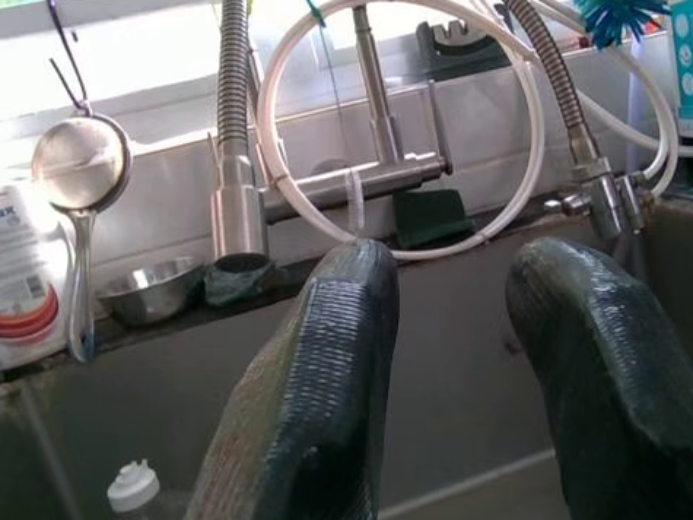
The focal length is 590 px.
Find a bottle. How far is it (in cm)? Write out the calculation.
Position in the image: (9, 238)
Edges: (10, 181), (10, 367)
Apparent size = 367 - 181 = 186 px
Actual size ≈ 13.5 cm
Distance from the camera = focal length × actual size / apparent size = 590 × 13.5 / 186 = 42.8 cm
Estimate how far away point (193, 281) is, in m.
0.47
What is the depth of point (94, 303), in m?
0.46
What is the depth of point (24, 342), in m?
0.42
